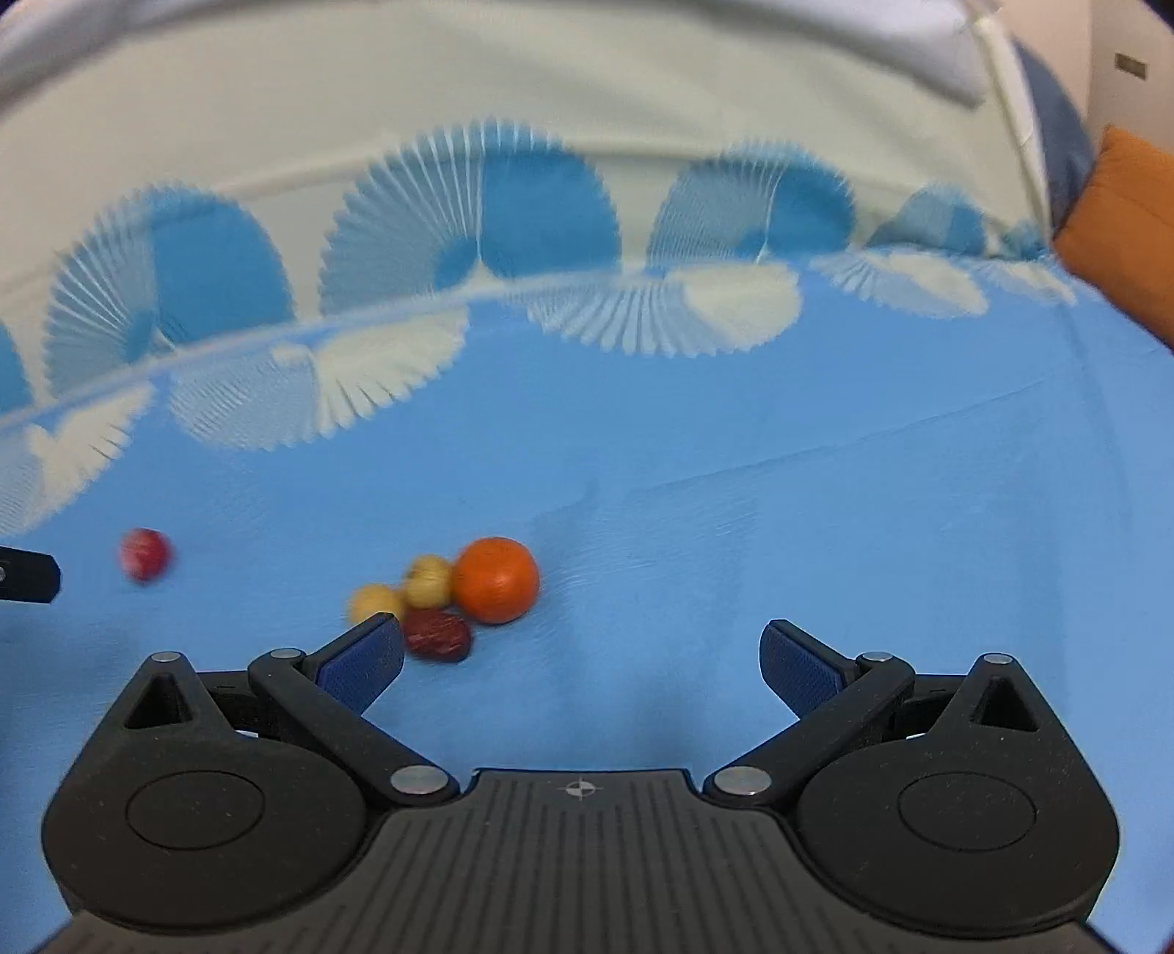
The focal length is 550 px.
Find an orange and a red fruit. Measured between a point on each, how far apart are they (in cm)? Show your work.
Orange: pixel (495, 574), depth ≈ 21.9 cm
Red fruit: pixel (144, 551), depth ≈ 23.6 cm
Offset across the image ≈ 21.2 cm
Depth offset = 23.6 − 21.9 = 1.7 cm
Total distance = √(offset across the image² + depth offset²) = √(21.2² + 1.7²) = 21.3 cm
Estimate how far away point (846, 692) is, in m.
0.076
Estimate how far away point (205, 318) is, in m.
0.380
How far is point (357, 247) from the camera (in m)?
0.405
